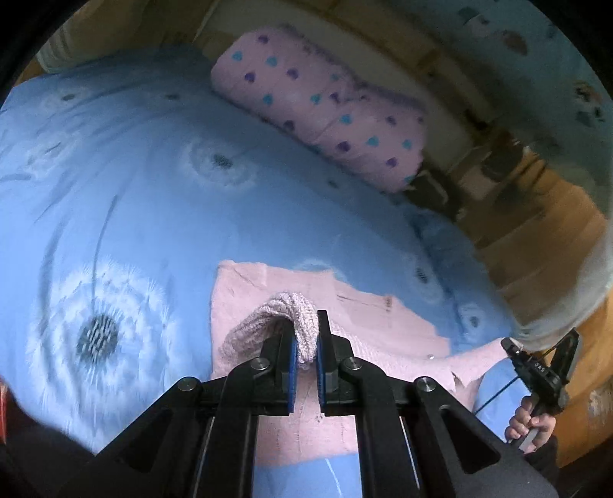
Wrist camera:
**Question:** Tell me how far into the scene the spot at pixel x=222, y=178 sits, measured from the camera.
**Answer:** Estimated at 0.399 meters.

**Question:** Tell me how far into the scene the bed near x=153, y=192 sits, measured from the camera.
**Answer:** Estimated at 0.289 meters.

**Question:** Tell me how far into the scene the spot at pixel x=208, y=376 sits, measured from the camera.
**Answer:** Estimated at 0.191 meters.

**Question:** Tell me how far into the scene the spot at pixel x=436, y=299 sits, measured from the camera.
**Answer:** Estimated at 0.579 meters.

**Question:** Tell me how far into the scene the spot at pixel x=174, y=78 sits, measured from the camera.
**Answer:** Estimated at 0.617 meters.

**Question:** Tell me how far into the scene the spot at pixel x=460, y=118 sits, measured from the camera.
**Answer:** Estimated at 1.013 meters.

